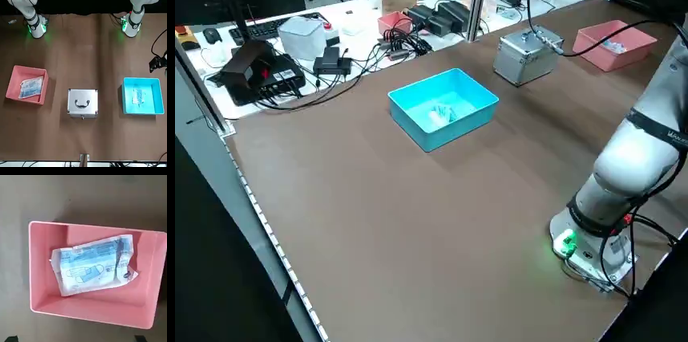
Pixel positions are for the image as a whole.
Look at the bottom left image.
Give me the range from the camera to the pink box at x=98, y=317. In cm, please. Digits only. 52
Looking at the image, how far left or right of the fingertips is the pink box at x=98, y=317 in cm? right by 3
